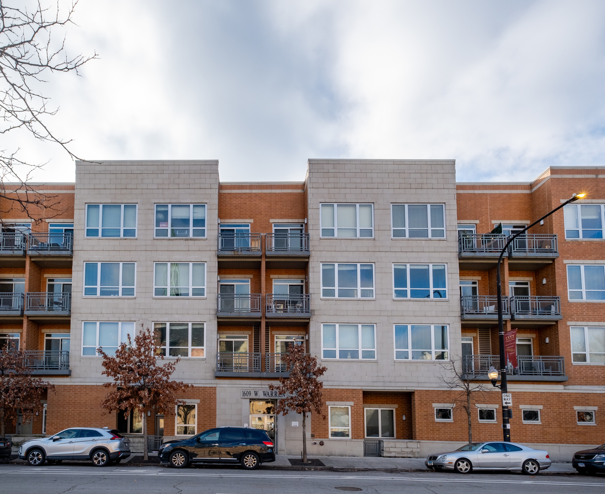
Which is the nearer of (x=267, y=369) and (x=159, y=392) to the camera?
(x=159, y=392)

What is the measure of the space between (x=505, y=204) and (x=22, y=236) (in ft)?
80.7

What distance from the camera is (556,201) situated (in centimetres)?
2842

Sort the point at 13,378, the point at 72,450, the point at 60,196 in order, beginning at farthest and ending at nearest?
the point at 60,196, the point at 13,378, the point at 72,450

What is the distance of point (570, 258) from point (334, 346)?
1243 cm

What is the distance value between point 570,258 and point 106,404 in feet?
74.2

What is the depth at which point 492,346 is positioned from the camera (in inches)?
1157

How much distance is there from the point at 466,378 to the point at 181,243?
15.2 metres

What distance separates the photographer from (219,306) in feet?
91.9

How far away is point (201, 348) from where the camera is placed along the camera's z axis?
27594 mm

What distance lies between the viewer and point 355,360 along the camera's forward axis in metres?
27.4

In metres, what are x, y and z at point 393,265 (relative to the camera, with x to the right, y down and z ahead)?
(4.54, 0.90, 28.50)

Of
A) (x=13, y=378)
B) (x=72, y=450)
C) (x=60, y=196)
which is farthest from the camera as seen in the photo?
(x=60, y=196)

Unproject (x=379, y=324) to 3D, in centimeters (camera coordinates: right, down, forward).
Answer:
(374, 378, 2780)

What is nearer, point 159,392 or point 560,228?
point 159,392

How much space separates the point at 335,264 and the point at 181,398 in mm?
9758

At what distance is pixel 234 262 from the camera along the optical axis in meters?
29.2

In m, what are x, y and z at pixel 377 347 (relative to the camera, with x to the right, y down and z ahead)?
(3.62, 4.82, 27.56)

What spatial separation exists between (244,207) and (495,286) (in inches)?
539

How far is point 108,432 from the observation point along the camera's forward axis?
68.6 ft

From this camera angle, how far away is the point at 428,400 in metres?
27.1

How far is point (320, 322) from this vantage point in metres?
27.8
